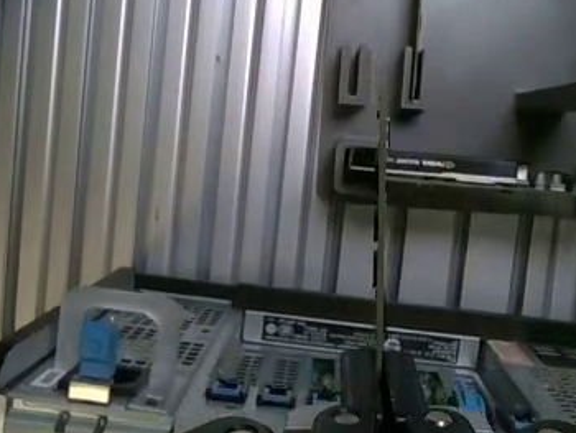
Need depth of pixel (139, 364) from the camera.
0.282 meters.
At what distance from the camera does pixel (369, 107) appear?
0.385 meters.
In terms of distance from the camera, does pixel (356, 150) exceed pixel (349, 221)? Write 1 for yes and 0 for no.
0
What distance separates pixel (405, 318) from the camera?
0.391 meters.
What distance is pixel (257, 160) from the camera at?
0.400 meters.
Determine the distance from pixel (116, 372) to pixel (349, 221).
0.182 meters.
